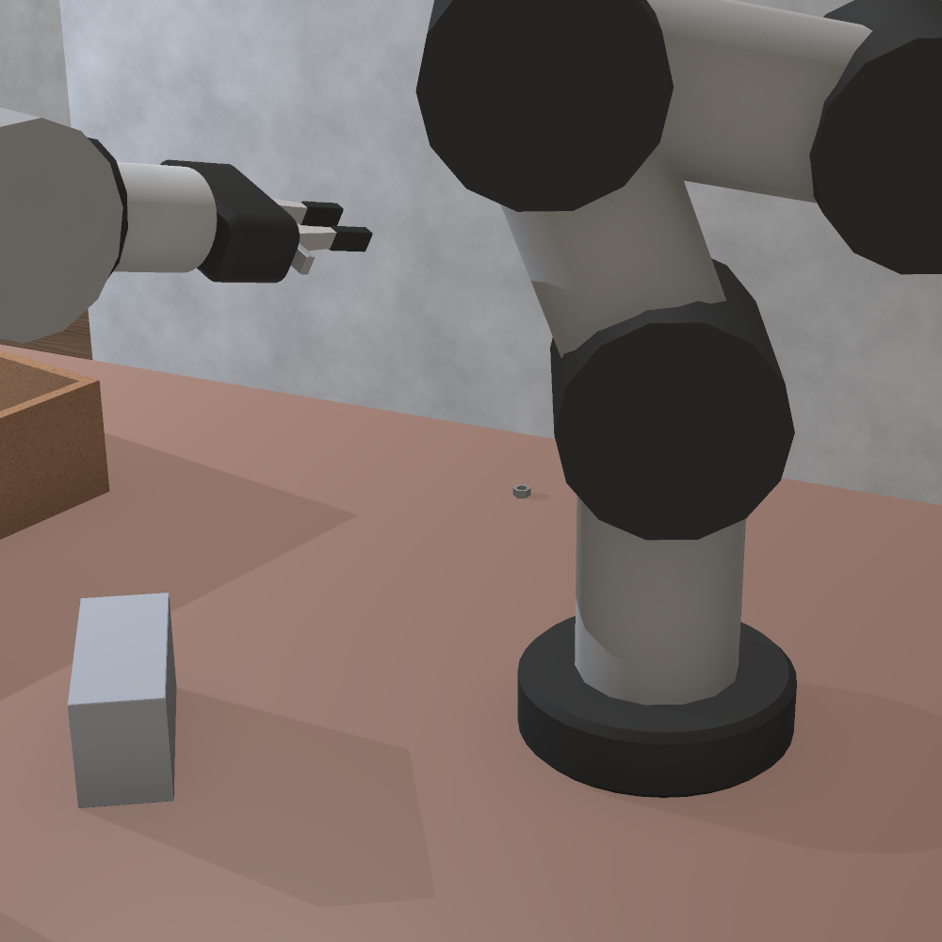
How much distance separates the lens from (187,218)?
3.365 ft

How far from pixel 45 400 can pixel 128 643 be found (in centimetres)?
28.5

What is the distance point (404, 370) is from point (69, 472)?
1.924 ft

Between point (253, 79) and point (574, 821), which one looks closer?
point (574, 821)

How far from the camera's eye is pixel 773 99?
2.668 feet

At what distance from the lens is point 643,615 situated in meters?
0.89

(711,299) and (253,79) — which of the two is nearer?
(711,299)

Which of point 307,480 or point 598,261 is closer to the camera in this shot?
point 598,261

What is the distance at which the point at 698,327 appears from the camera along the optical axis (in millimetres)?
819

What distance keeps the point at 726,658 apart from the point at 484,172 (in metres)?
0.27

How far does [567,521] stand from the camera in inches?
46.53

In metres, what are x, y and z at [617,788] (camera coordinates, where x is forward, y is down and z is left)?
(0.900, 0.147, -0.068)

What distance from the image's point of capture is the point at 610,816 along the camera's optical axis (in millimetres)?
888

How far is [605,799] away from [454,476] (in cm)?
38.3

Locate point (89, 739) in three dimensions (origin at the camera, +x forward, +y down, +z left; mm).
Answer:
(885, 122, 173)

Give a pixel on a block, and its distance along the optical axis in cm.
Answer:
(123,701), 88.0 cm

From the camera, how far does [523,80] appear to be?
0.78 m

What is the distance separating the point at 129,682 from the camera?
89.5 cm
